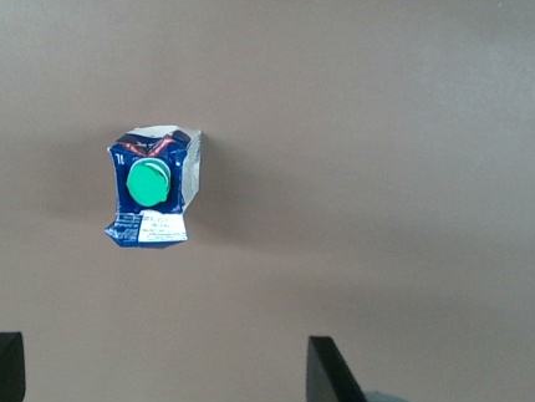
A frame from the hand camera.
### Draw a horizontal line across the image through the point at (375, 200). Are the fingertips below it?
Yes.

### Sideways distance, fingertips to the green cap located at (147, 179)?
Approximately 2.7cm to the left.

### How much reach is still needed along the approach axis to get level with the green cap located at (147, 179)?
The green cap located at (147, 179) is 18.7cm ahead.

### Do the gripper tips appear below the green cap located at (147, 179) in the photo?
Yes.

